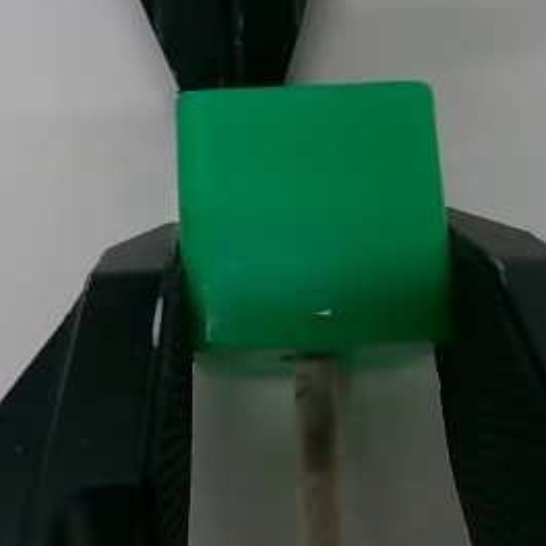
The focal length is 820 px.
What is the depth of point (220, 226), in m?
0.08
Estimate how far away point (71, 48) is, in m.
0.12
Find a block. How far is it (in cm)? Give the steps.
Pixel: (311, 224)
Edge pixels: (306, 85), (320, 351)
Size in pixels = sqrt((320 - 306)^2 + (351 - 85)^2) = 266 px
Actual size ≈ 2.7 cm
Depth = focal length * actual size / size in pixels = 820 * 2.7 / 266 = 8.3 cm
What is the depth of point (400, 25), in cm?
11.5
